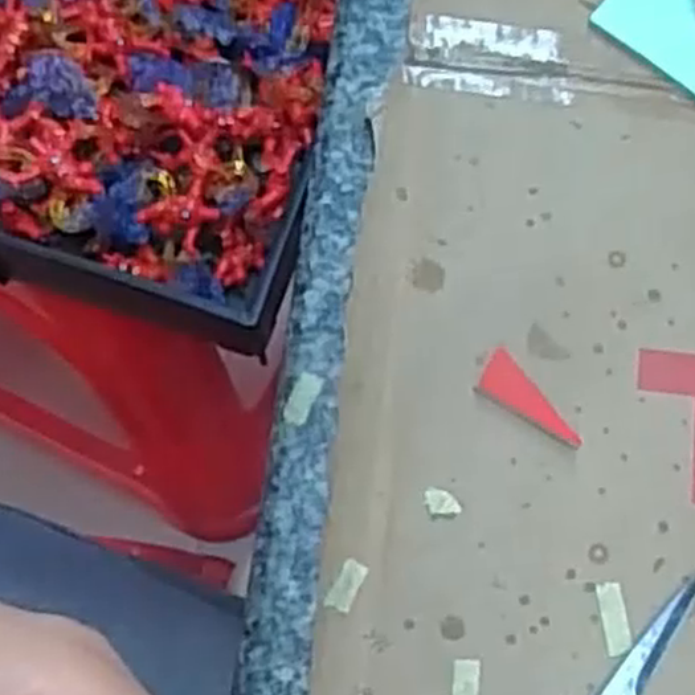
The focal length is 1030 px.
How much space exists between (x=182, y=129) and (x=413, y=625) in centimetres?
34.3

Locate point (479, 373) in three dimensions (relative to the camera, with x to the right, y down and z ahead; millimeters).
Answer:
(43, 9, 329)

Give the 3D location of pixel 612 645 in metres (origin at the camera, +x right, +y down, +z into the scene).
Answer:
(0.080, 0.090, 0.302)

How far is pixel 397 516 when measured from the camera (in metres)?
0.317

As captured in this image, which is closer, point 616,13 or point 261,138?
point 616,13

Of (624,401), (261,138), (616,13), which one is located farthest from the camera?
(261,138)

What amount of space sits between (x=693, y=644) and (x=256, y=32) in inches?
18.13

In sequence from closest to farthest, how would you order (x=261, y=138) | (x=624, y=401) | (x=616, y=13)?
1. (x=624, y=401)
2. (x=616, y=13)
3. (x=261, y=138)

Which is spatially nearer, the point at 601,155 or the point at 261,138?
the point at 601,155

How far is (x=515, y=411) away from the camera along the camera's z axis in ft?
1.067

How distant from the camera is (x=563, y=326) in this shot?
13.14 inches

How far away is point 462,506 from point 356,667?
0.189ft

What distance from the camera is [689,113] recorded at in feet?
1.173

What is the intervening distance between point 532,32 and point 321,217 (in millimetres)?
102

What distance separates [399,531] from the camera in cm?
31.5

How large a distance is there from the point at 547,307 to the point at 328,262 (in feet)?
0.249

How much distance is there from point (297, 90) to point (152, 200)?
99mm

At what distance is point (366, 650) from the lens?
307 mm

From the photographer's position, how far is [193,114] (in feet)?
1.838

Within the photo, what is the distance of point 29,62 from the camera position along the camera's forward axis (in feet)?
1.933

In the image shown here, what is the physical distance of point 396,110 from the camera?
1.193 ft

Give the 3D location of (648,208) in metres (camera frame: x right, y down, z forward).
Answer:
(0.104, -0.048, 0.346)
